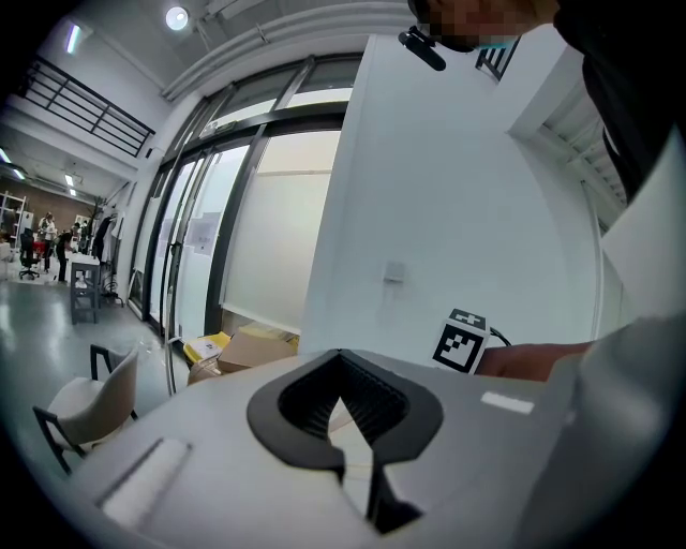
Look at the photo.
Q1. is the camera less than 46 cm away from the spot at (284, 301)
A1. No.

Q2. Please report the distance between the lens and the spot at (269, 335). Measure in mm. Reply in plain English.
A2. From where the picture was taken, the spot at (269, 335) is about 1257 mm away.

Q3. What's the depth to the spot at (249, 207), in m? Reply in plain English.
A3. The depth of the spot at (249, 207) is 1.263 m.

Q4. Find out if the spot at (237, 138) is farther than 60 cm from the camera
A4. Yes.

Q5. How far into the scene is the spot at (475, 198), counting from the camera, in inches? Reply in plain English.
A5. The camera sees the spot at (475, 198) at a depth of 25.7 in.

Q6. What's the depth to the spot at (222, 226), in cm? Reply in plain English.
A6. Along the camera's viewing axis, the spot at (222, 226) is 122.0 cm out.

